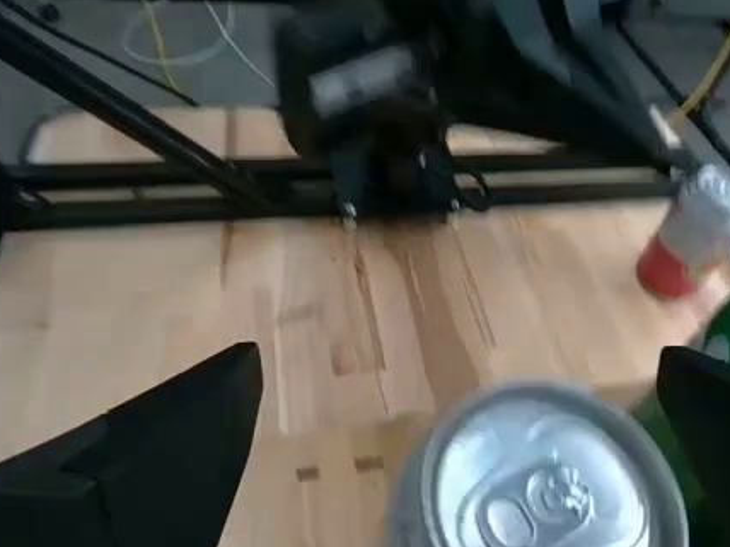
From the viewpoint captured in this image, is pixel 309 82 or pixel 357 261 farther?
pixel 357 261

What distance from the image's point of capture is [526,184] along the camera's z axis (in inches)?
24.02

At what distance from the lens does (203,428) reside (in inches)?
3.31

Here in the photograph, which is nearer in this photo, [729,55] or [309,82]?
[309,82]

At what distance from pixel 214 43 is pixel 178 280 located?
1934 mm

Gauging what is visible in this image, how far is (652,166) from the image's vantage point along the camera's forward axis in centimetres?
17.9

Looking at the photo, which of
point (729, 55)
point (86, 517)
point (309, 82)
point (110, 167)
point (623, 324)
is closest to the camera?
point (86, 517)

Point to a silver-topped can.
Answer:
(539, 483)

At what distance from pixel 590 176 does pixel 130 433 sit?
0.652 metres

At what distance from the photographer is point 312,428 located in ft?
1.394

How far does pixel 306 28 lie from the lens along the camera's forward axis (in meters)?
0.163

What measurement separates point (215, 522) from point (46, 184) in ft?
1.813

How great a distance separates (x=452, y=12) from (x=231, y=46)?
7.226ft

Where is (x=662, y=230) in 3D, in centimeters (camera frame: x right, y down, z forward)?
(28.0, -4.0, 49.2)

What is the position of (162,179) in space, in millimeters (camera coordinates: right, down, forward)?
(-198, -93, 568)

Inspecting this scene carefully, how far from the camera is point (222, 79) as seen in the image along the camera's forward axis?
6.669ft

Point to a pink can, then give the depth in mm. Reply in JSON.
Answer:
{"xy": [693, 227], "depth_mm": 456}

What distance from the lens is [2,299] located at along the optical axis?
483 millimetres

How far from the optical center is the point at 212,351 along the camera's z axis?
462 millimetres
